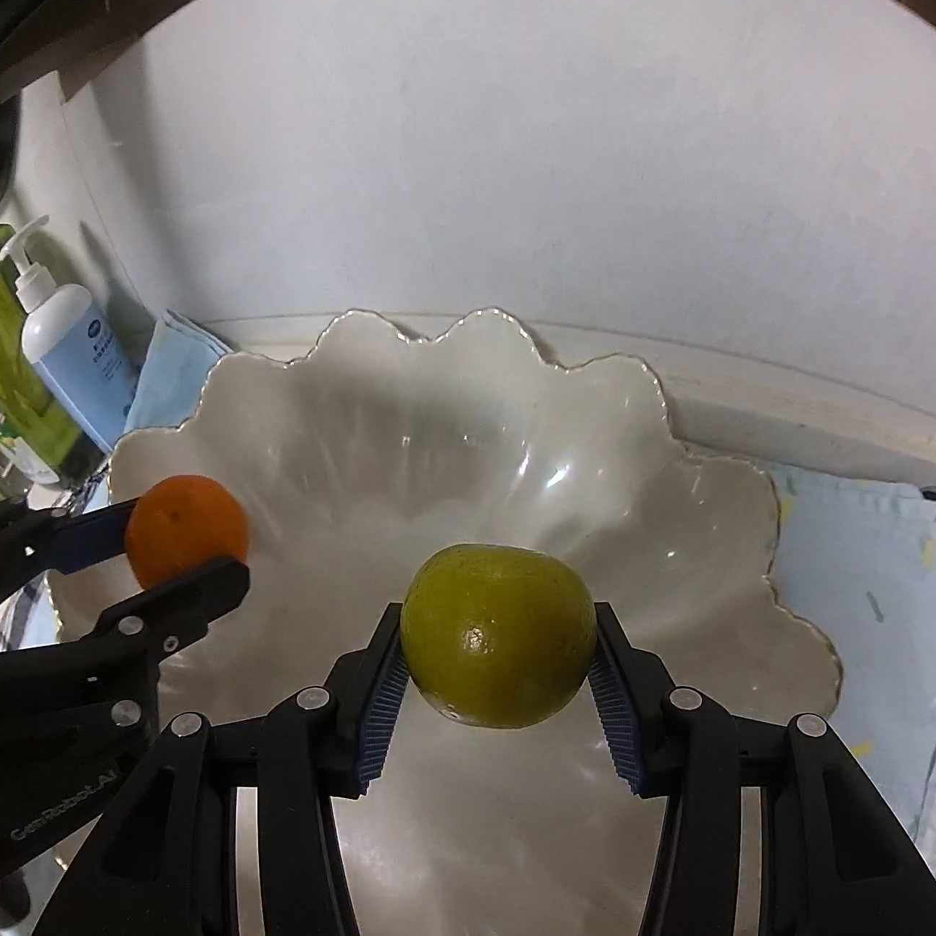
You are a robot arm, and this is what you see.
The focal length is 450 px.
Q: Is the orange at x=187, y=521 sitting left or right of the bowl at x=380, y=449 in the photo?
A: left
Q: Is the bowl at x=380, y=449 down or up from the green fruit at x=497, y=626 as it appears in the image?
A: up
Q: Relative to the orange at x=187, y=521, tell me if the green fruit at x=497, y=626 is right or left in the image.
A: right
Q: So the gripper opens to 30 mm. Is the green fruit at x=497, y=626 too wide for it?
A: yes
